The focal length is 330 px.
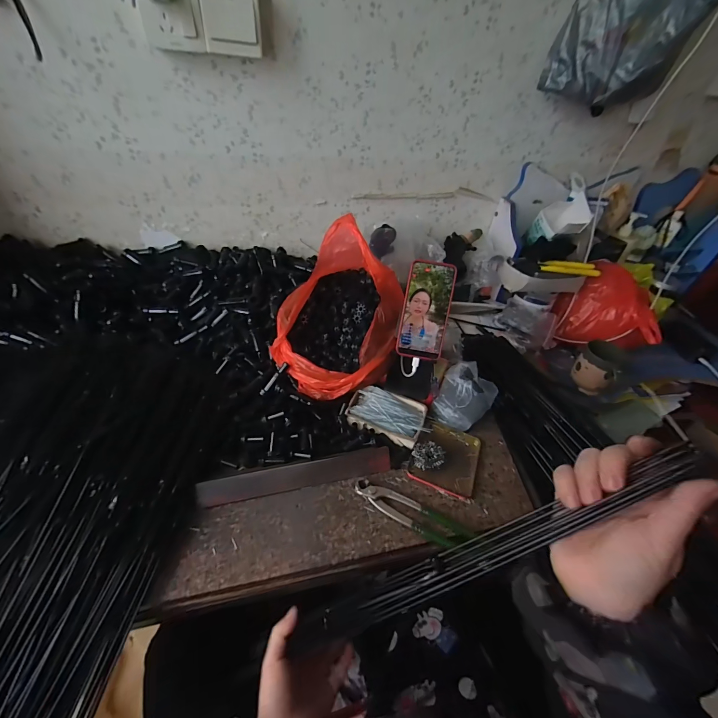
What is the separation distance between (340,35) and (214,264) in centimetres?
48.1

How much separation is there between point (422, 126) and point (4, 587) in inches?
37.28

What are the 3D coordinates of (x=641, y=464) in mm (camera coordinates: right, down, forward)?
(205, 77, 243)

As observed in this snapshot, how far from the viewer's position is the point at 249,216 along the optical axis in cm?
75.5

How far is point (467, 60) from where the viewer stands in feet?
2.127

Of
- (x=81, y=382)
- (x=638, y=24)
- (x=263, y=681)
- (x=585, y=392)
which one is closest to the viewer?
(x=263, y=681)

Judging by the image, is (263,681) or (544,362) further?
(544,362)

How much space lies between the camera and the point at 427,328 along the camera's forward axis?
1.882 feet

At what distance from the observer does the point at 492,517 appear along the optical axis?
1.585 feet

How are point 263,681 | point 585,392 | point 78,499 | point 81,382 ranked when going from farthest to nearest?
point 585,392, point 81,382, point 78,499, point 263,681

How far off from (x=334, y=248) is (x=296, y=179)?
0.230 metres

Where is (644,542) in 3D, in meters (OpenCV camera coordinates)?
(0.175, 0.113, 0.205)

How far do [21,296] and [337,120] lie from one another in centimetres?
67.9

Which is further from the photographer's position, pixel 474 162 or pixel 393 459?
pixel 474 162

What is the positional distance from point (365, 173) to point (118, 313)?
590 millimetres

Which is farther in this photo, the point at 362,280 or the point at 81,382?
the point at 362,280

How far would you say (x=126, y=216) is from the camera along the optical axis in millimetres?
699

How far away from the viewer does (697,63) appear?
0.774 meters

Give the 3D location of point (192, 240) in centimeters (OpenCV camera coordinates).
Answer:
(-37.9, -26.9, 76.0)

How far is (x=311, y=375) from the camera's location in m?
0.559

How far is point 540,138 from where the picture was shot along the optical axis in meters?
0.781

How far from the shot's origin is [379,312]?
1.955ft

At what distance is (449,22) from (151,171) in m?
0.626
